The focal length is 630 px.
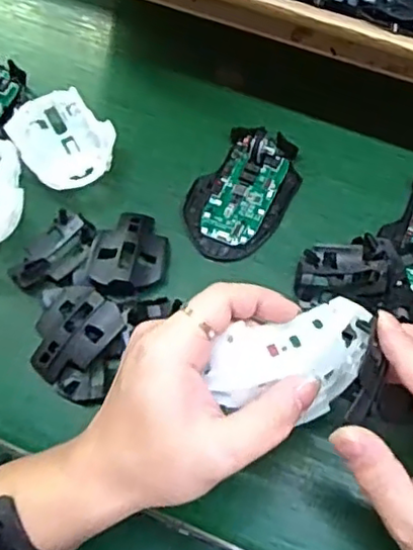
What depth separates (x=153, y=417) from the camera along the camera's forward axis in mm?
310

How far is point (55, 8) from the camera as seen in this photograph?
1.984ft

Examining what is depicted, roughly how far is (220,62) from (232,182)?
22.4 cm

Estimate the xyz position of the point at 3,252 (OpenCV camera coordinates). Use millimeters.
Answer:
(-151, -19, 504)

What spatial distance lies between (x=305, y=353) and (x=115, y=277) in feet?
0.574

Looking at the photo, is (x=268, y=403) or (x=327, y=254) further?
(x=327, y=254)

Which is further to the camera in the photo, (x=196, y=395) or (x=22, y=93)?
(x=22, y=93)

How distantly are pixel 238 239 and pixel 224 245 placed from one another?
0.46 inches

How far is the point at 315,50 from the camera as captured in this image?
565mm

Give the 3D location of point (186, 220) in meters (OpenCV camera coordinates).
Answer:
(-0.014, -0.043, 0.495)

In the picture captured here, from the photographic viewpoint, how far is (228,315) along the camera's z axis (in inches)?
12.84

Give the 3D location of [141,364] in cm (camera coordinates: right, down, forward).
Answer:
(-3.0, 4.2, 31.6)

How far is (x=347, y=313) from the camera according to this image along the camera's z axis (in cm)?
34.4

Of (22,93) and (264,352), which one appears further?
(22,93)

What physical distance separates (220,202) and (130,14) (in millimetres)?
253

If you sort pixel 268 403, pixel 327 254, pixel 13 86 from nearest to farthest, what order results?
pixel 268 403 → pixel 327 254 → pixel 13 86

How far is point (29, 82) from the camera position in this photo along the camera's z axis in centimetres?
56.4

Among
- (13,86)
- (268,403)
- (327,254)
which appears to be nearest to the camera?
(268,403)

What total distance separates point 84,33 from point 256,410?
1.409 feet

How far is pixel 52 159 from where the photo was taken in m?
0.508

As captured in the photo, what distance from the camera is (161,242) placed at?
0.474 meters

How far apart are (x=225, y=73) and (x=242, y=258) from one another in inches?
11.27

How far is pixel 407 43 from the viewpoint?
0.393 meters
